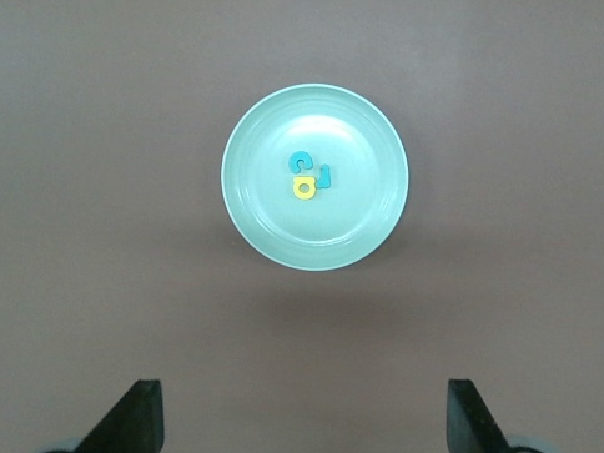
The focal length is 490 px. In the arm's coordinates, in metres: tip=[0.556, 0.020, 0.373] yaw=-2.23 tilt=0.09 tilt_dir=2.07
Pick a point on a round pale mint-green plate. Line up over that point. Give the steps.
Round pale mint-green plate: pixel (315, 134)
Where the gripper would land: (340, 205)
Error right in the picture ≈ -0.026 m
Error up in the picture ≈ 0.077 m
Picture right, in the arm's axes = (cos(yaw), sin(yaw)) = (cos(-2.23), sin(-2.23)) = (-0.612, -0.790)
Picture up, in the arm's axes = (-sin(yaw), cos(yaw)) = (0.790, -0.612)
Move = error right * picture right + error up * picture up = -0.026 * (-0.612, -0.790) + 0.077 * (0.790, -0.612) = (0.077, -0.027) m
Target = tip + move = (0.556, 0.020) + (0.077, -0.027) = (0.633, -0.007) m
Length of the move = sqrt(0.077^2 + (-0.027)^2) = 0.082 m
Lined up before moving (within 0.02 m)? 0.082 >= 0.02, so no
